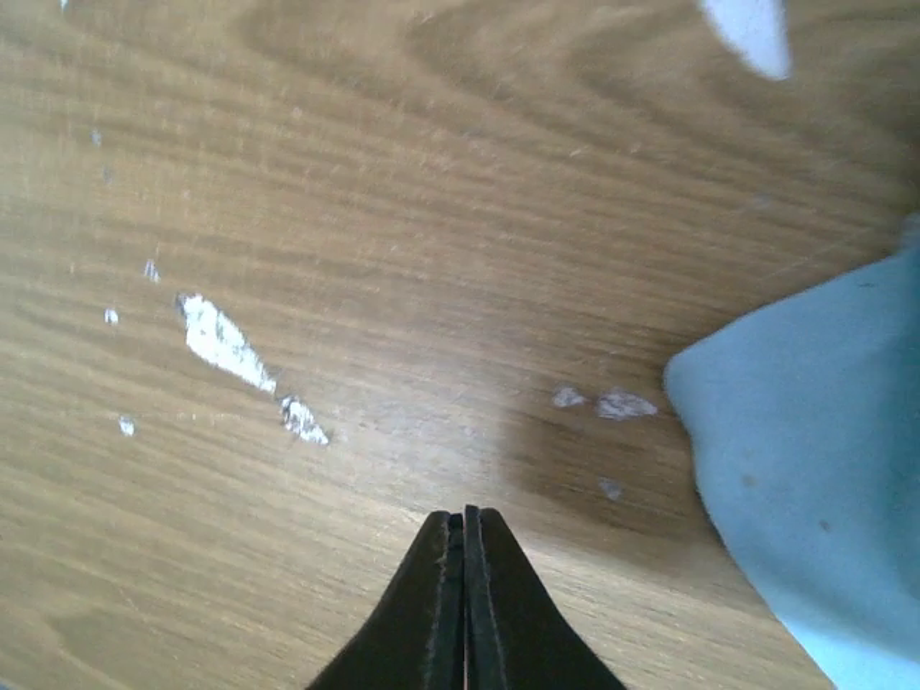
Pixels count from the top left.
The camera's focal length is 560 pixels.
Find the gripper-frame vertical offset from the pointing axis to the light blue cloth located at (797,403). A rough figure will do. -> 2 centimeters up
